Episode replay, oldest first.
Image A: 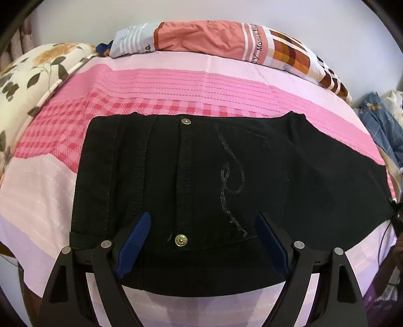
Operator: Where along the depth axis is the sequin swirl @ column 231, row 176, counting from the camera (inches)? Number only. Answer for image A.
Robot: 5.6
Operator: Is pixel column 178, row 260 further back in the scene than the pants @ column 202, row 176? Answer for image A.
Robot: no
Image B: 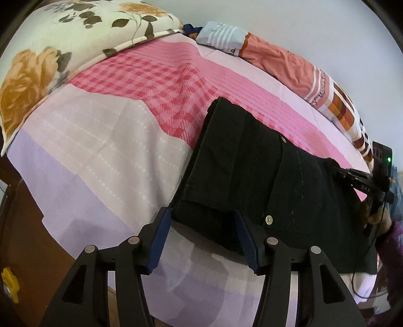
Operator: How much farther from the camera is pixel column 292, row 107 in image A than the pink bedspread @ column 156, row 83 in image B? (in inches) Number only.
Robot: 1.8
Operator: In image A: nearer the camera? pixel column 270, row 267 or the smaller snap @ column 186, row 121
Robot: pixel column 270, row 267
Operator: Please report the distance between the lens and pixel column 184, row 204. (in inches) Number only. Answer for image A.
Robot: 4.8
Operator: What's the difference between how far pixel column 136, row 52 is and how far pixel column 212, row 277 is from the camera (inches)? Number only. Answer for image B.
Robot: 6.0
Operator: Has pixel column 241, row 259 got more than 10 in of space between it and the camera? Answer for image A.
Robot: no
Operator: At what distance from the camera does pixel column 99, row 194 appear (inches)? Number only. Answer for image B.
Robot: 5.0
